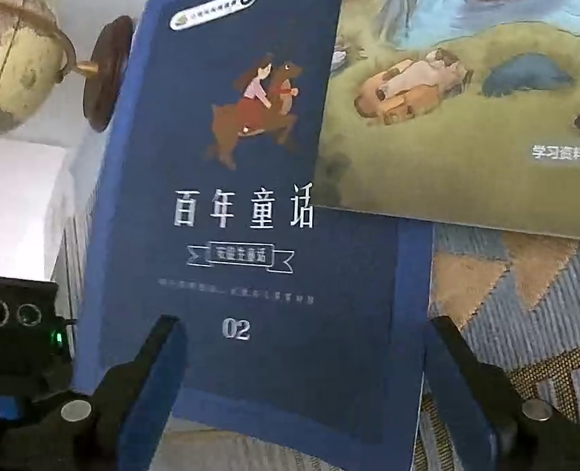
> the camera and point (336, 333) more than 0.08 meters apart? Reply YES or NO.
YES.
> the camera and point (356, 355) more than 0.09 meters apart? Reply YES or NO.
YES.
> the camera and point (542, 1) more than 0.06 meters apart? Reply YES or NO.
YES.
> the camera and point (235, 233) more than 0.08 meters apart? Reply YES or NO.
YES.
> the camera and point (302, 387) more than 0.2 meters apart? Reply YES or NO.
NO.
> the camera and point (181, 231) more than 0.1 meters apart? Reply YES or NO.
YES.
